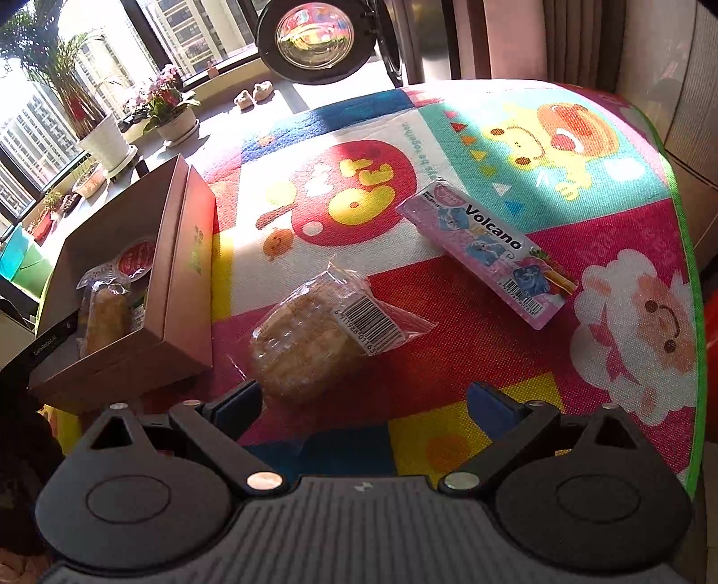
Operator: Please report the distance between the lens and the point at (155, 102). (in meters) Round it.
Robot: Around 1.42m.
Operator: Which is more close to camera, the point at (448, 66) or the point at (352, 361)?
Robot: The point at (352, 361).
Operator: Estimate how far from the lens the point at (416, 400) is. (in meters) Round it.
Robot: Around 0.18m.
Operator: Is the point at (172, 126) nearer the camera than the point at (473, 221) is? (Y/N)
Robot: N.
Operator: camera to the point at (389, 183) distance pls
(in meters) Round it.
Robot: Around 0.26m.
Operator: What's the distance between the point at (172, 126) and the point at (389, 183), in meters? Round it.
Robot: Around 2.01m.
